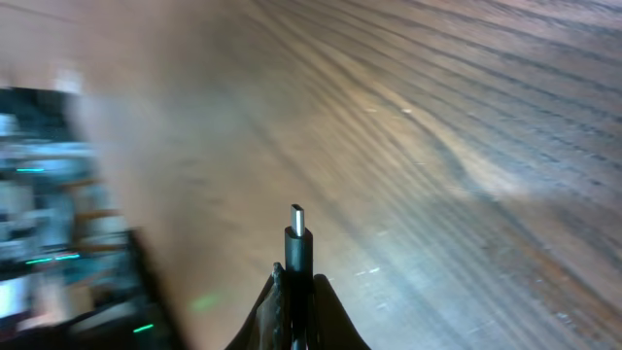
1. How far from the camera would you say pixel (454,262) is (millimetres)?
143 millimetres
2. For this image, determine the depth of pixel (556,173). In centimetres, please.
11.4 centimetres
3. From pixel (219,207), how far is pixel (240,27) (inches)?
5.8 inches
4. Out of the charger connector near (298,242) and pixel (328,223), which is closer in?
the charger connector near (298,242)
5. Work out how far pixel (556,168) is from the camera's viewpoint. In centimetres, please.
11.4 centimetres
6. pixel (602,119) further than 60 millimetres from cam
yes
